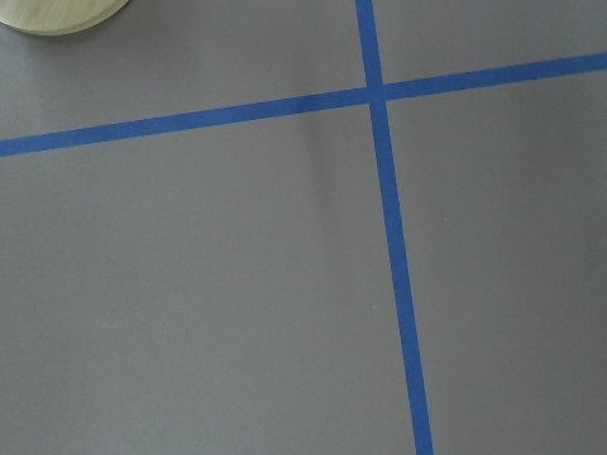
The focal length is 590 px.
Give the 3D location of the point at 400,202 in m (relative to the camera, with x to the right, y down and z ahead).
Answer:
(0.056, -0.014, 0.340)

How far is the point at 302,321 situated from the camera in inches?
13.58

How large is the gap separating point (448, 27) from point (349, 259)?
147 mm

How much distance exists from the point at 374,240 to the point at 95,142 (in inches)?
6.97

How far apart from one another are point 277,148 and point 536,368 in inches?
7.77

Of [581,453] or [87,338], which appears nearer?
[581,453]

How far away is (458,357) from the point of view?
33.3 centimetres

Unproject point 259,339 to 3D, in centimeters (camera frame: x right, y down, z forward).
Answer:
(-2.6, 6.6, 34.8)

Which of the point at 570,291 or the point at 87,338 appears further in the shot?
the point at 87,338

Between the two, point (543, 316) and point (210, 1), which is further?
point (210, 1)

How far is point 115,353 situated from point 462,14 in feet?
0.937

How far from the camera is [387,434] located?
0.337 metres

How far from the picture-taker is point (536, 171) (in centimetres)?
33.1

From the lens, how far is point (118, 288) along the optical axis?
359 mm

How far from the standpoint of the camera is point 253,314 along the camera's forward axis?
13.73 inches

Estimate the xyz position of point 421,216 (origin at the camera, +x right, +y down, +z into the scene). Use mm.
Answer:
(69, -6, 339)

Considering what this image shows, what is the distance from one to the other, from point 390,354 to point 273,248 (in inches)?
3.63

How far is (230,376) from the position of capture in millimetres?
349

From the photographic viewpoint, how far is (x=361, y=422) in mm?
339

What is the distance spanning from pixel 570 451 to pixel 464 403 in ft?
0.217

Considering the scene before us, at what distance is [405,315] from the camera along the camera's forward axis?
0.338 m
